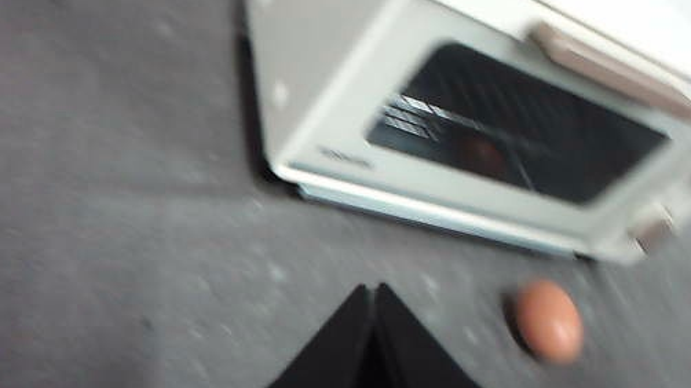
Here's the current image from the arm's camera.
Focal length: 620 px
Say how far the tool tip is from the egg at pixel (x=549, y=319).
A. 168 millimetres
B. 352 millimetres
B.
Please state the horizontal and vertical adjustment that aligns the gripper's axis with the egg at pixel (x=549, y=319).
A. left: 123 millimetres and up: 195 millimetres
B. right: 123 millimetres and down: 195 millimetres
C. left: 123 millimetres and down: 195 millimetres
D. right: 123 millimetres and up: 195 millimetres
B.
